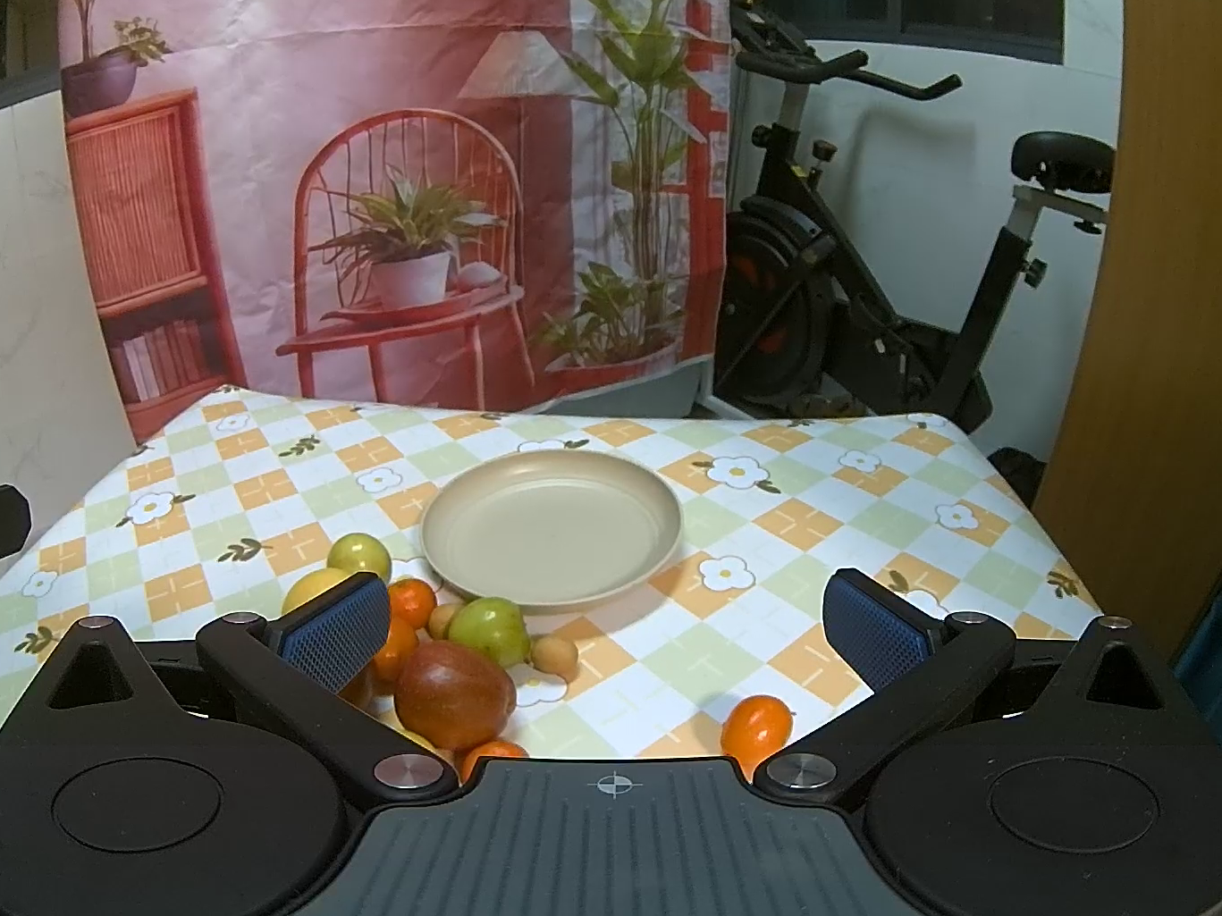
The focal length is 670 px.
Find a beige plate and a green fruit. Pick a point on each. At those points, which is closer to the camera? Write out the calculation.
Beige plate: pixel (540, 530), depth ≈ 50.9 cm
Green fruit: pixel (491, 627), depth ≈ 37.1 cm
Depths: 37.1 < 50.9
Closer to the camera: green fruit
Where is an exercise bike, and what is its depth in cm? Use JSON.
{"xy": [813, 340], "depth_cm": 143.2}
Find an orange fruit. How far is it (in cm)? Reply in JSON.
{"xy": [759, 724], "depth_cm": 31.2}
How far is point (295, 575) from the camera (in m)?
0.460
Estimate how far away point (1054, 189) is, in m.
0.908
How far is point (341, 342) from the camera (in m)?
1.036
